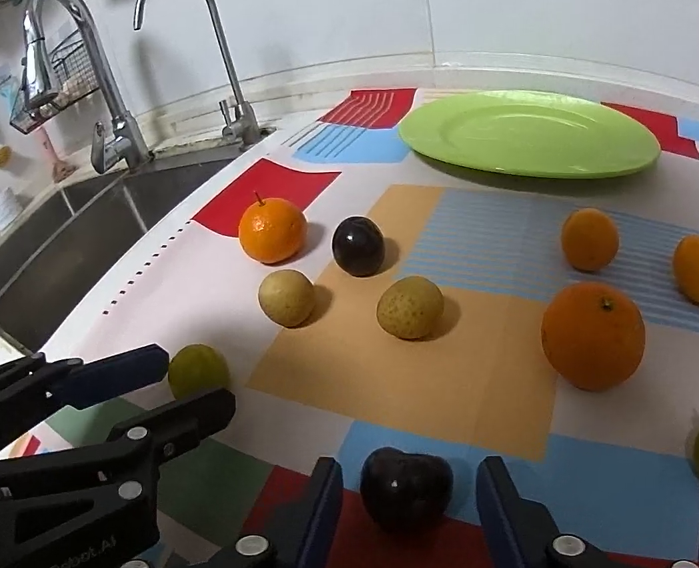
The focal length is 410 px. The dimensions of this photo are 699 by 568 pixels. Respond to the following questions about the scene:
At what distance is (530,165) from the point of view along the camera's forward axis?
265 mm

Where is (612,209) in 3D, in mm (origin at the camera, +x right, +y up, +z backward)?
(162, 54, -220)

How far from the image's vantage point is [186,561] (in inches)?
4.59

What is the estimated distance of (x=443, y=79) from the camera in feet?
1.392

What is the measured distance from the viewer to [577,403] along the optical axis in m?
0.130

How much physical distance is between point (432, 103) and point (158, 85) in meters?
0.522

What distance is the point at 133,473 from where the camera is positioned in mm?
98

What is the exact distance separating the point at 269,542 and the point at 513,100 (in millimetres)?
423

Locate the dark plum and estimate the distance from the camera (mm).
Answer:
(406, 488), 103 mm

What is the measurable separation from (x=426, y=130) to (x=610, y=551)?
322mm

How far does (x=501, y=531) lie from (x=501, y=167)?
0.753ft

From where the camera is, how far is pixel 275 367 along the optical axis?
17.9cm

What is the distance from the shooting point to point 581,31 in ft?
1.060

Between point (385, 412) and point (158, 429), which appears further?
point (385, 412)

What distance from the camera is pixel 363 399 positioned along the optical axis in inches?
6.11

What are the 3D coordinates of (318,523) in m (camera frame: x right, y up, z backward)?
(-0.009, -0.054, -0.083)

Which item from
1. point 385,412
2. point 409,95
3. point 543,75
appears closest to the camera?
point 385,412

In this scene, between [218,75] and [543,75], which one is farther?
[218,75]
